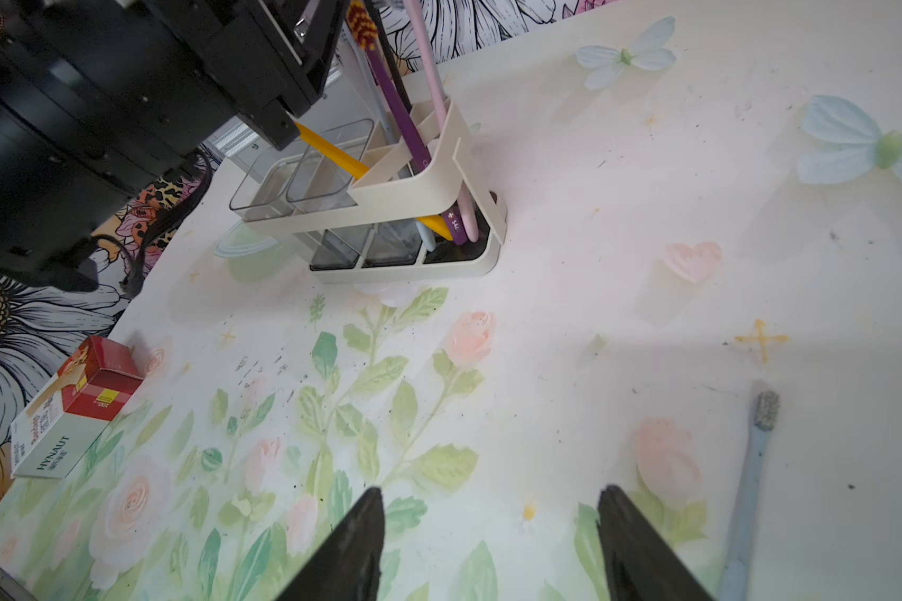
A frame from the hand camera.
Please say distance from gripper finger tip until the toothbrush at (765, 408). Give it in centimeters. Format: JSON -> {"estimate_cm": 18.9}
